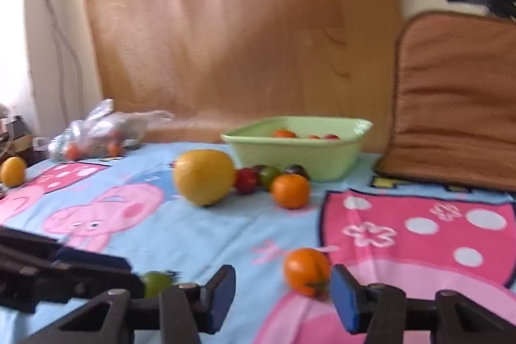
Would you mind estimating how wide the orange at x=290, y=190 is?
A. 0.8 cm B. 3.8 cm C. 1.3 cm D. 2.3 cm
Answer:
B
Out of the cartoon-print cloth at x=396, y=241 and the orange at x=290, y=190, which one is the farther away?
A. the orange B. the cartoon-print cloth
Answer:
A
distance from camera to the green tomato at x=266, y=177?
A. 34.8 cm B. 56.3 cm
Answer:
A
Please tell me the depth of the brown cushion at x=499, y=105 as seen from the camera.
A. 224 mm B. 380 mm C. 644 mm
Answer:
B
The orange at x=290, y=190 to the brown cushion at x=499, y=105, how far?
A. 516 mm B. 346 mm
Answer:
B
